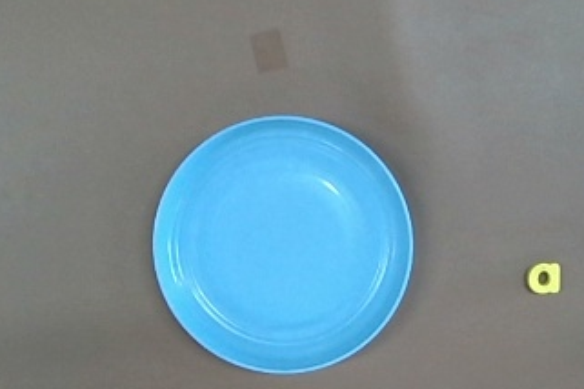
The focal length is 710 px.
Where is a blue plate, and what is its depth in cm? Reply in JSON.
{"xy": [282, 242], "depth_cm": 55.6}
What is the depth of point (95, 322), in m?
0.570
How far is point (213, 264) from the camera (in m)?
0.557
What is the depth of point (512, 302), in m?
0.571
